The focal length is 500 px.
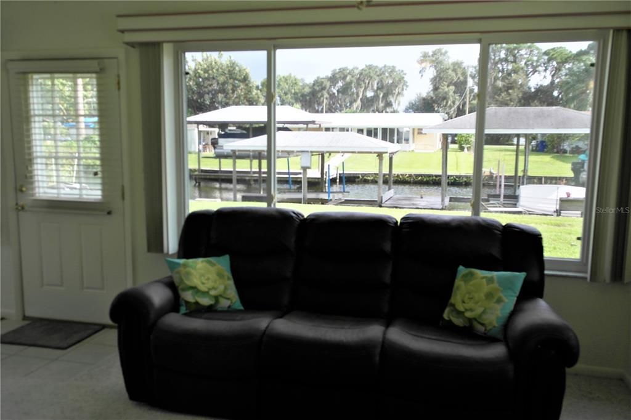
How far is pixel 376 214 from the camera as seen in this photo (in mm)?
3062

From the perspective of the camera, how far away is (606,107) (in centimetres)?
288

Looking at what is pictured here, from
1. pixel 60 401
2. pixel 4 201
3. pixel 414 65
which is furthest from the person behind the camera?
pixel 4 201

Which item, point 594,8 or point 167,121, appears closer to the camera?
point 594,8

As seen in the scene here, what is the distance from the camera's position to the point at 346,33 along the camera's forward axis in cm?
322

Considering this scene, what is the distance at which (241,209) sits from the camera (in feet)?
10.7

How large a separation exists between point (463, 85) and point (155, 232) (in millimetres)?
2361

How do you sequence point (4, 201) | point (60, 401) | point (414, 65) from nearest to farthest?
point (60, 401)
point (414, 65)
point (4, 201)

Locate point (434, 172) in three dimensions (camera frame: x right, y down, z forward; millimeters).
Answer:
(795, -250, 3373)

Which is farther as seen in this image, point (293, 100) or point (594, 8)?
point (293, 100)

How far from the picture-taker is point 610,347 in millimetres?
3113

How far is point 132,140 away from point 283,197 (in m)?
1.20

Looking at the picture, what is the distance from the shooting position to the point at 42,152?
3.88 metres

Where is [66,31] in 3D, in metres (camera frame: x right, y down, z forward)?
(-1.85, -1.33, 3.73)

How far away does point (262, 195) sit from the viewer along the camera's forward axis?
12.1 ft

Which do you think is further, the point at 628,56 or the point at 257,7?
the point at 257,7

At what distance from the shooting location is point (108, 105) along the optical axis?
372 centimetres

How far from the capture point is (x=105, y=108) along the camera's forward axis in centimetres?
373

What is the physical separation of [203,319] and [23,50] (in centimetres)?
267

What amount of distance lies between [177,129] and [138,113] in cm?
31

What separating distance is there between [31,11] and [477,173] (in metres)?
3.46

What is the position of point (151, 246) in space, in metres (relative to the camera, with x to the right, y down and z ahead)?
(-1.20, 0.27, 3.69)

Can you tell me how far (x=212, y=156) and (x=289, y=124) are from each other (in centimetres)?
64
